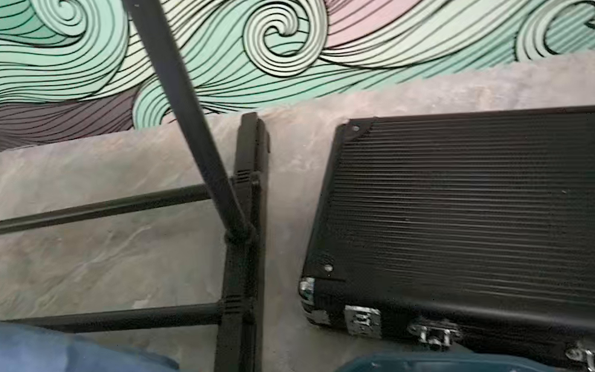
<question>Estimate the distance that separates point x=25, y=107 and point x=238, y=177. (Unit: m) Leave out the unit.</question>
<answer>0.476</answer>
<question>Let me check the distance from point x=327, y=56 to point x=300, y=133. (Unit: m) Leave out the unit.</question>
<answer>0.106</answer>
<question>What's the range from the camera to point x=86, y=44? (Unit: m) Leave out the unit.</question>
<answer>0.594</answer>
